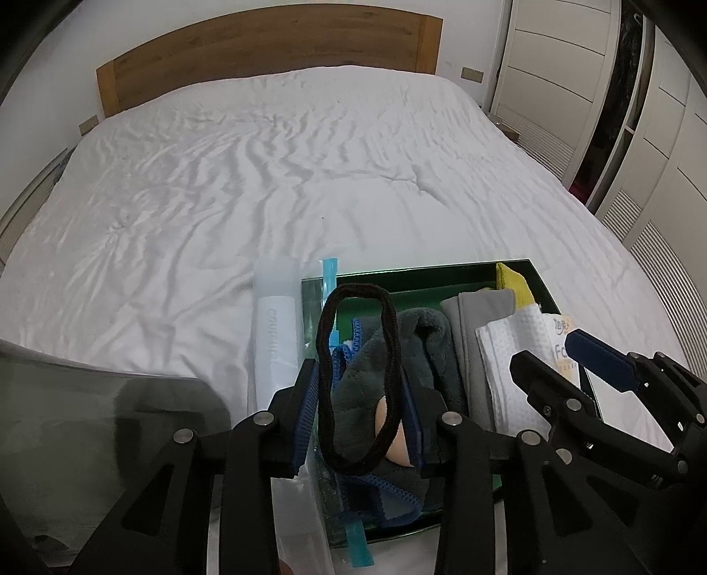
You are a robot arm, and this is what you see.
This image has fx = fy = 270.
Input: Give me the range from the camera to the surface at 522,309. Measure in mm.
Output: roughly 170 mm
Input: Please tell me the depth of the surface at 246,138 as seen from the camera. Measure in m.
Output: roughly 0.514 m
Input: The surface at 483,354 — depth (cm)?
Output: roughly 17.6 cm
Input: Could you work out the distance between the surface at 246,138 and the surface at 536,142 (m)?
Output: roughly 1.410 m
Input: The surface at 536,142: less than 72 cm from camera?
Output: nope
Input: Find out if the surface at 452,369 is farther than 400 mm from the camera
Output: nope
